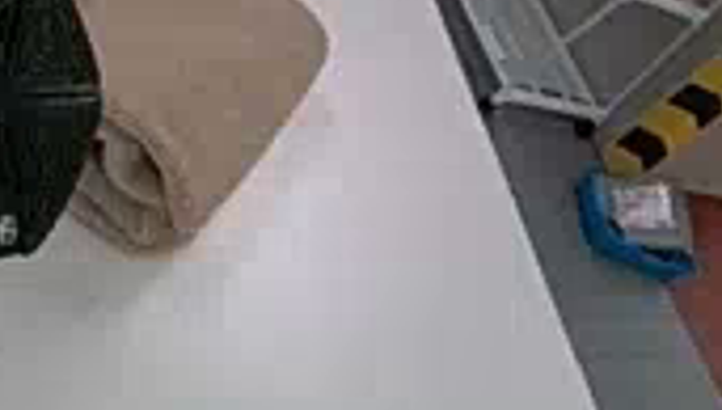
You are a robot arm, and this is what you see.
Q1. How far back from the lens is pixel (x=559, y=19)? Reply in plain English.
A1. It's roughly 260.9 cm from the lens.

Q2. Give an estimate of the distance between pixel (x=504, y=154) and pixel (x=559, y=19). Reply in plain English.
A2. I get 60.9 cm.

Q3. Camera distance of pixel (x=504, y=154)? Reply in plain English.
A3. Close to 222.7 cm.

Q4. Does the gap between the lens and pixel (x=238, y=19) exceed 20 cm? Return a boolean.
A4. true

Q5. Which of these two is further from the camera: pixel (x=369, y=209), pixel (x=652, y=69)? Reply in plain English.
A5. Looks like pixel (x=652, y=69).

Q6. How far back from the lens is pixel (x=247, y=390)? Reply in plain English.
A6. Somewhere near 40.0 cm.

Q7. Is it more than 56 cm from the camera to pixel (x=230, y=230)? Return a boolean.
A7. false

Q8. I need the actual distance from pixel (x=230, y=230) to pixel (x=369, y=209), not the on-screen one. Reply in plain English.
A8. That's roughly 9.4 cm.

